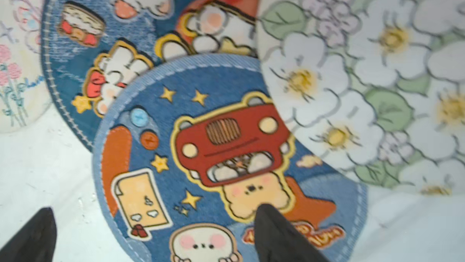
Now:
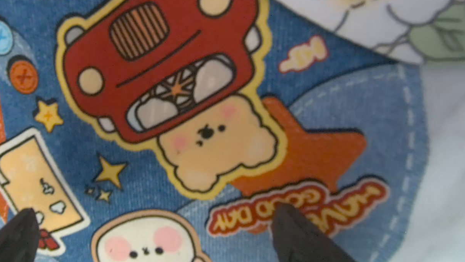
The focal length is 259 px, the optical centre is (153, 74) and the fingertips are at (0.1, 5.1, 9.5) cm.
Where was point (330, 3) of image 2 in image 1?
[321, 145]
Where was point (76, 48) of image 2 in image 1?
[185, 132]
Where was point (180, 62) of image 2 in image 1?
[244, 151]
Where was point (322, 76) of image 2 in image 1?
[318, 171]
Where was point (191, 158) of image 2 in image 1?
[240, 200]
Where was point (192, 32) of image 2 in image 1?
[253, 137]
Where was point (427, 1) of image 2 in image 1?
[365, 155]
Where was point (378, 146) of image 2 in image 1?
[342, 211]
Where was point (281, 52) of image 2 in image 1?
[298, 156]
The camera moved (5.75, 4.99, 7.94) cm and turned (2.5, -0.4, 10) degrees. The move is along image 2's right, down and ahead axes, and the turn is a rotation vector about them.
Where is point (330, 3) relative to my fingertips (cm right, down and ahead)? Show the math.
Same point in image 1: (321, 145)
Lens distortion: small, but non-square pixels can throw off triangulation
Depth ≈ 8.2 cm
Right of the camera = (x - centre x) · depth / focal length = (330 - 153) · 8.2 / 259 = 5.6 cm
Down from the camera = (y - centre y) · depth / focal length = (3 - 74) · 8.2 / 259 = -2.2 cm
From the fingertips = (right, down, depth) - fingertips = (5.6, -2.2, 8.2) - (0.1, 5.1, 9.5) = (5.5, -7.3, -1.3) cm
Between the fingers? no
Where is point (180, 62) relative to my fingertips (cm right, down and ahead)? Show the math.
Same point in image 1: (244, 151)
Lens distortion: small, but non-square pixels can throw off triangulation
Depth ≈ 9.6 cm
Right of the camera = (x - centre x) · depth / focal length = (180 - 153) · 9.6 / 259 = 1.0 cm
Down from the camera = (y - centre y) · depth / focal length = (62 - 74) · 9.6 / 259 = -0.4 cm
From the fingertips = (right, down, depth) - fingertips = (1.0, -0.4, 9.6) - (0.1, 5.1, 9.5) = (0.9, -5.5, 0.1) cm
Between the fingers? no
